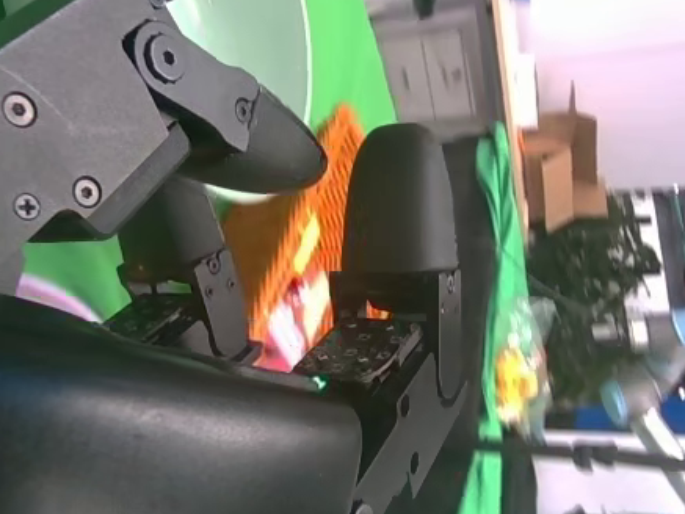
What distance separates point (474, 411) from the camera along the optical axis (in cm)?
98.6

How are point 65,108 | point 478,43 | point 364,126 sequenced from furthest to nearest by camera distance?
point 478,43, point 364,126, point 65,108

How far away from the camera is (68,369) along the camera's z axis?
0.232 ft

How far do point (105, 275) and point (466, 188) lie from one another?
106.1 cm

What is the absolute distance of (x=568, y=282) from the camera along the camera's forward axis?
12.962 feet

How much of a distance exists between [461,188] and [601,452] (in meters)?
0.653

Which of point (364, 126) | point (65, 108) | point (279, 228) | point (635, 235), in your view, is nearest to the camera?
point (65, 108)

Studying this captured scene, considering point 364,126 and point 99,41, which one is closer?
point 99,41

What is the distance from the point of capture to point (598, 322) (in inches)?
50.45

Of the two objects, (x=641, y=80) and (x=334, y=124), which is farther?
(x=641, y=80)

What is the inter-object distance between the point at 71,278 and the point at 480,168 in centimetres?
112.9

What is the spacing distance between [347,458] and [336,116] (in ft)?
1.302

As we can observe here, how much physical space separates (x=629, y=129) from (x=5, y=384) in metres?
2.740

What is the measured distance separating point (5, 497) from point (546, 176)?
2386mm

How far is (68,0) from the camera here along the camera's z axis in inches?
3.69

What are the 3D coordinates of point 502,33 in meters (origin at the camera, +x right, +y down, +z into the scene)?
(0.520, -0.727, 1.965)

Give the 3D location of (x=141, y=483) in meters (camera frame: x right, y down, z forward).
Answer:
(-0.023, 0.026, 0.071)

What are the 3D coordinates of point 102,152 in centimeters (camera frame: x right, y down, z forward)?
(-3.7, -1.6, 9.6)

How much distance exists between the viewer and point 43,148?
0.291 ft

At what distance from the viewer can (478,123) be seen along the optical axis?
2.318 m

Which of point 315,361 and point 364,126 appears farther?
point 364,126

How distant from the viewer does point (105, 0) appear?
0.097 metres

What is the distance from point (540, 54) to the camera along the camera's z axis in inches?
91.00
